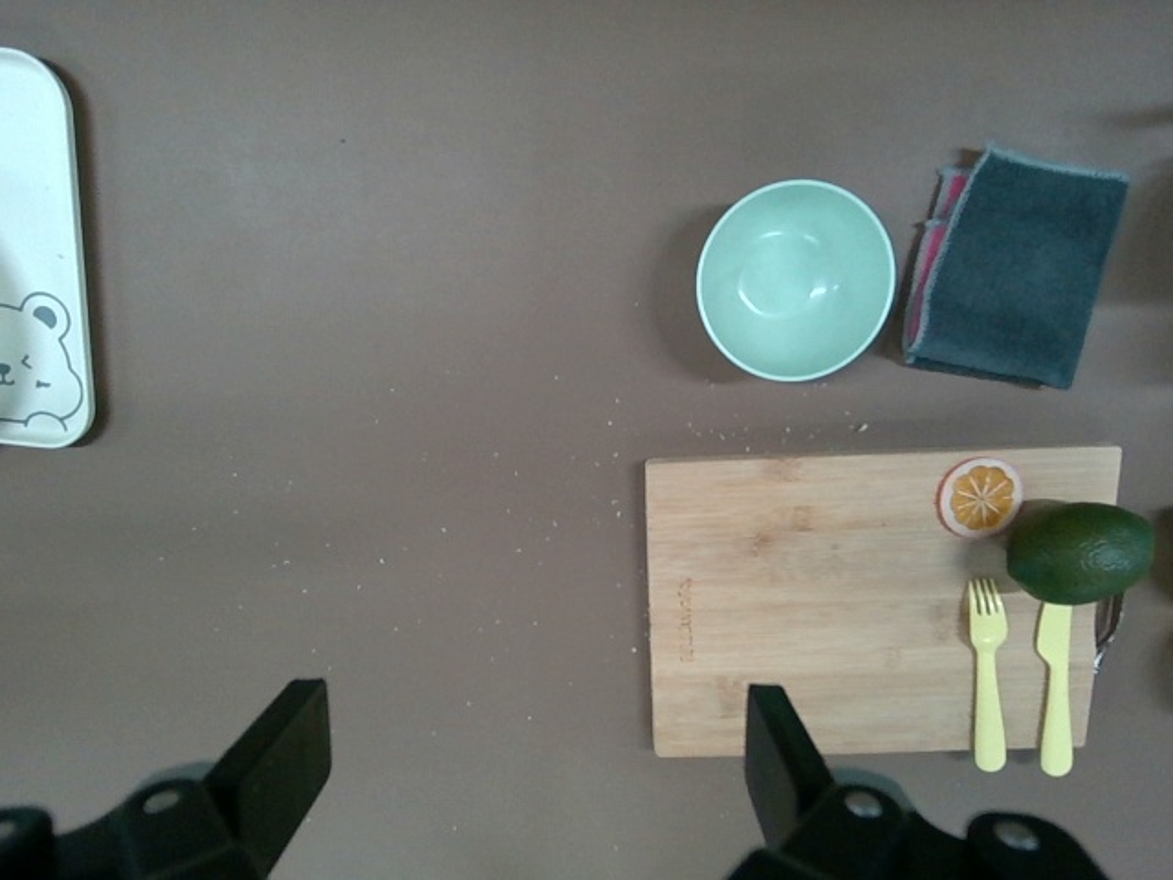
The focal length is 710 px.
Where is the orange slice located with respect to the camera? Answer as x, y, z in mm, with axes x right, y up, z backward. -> 270, -39, -490
